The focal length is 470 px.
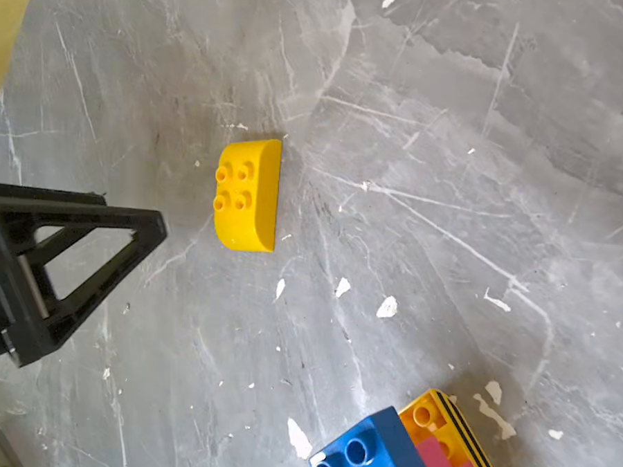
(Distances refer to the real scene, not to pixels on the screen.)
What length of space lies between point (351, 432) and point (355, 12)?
0.702 feet

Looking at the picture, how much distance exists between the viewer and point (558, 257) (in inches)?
7.68

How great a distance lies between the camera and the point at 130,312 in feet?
1.173

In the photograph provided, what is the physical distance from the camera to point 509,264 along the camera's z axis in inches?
8.14

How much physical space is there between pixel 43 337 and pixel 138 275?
144 mm

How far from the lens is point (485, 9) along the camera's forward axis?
0.751 ft

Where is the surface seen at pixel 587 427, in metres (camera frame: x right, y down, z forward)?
(0.117, 0.077, 0.179)

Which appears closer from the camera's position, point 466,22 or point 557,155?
point 557,155

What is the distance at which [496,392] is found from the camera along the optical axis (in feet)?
0.664

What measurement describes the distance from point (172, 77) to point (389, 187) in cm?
19.4

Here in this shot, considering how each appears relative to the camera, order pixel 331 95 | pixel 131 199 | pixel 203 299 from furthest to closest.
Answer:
pixel 131 199 → pixel 203 299 → pixel 331 95

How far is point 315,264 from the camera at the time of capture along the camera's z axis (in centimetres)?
26.9

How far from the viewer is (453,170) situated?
228mm

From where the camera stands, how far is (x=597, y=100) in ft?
0.636

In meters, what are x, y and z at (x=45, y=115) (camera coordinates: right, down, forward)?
(-0.224, -0.093, 0.450)

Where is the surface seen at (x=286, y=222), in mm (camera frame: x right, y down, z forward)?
(-12, -5, 285)

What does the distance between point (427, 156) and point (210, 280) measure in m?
0.161

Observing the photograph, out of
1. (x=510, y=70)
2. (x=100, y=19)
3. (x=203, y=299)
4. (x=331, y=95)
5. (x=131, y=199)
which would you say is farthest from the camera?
(x=100, y=19)

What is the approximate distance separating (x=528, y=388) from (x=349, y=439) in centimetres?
9.0

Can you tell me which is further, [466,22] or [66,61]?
[66,61]

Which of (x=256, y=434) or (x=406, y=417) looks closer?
(x=406, y=417)

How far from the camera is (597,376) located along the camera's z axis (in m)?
0.180

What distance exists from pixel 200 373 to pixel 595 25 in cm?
28.4
